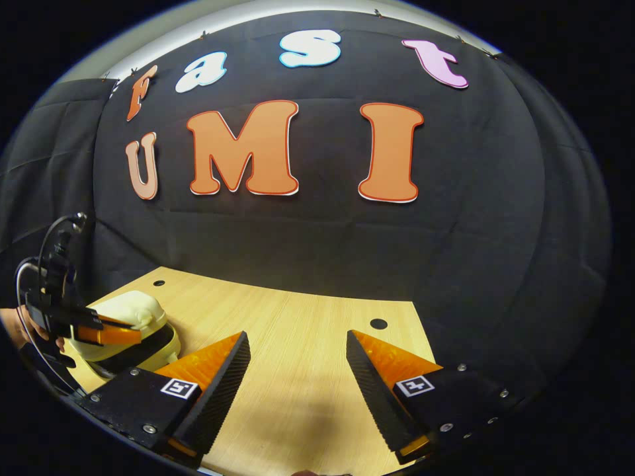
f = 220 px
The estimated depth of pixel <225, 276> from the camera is 713 mm.
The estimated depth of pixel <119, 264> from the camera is 608 mm.
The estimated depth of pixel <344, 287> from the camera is 662 mm.
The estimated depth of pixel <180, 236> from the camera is 668 mm.
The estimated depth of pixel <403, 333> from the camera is 497 mm.
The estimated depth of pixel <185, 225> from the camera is 641 mm.
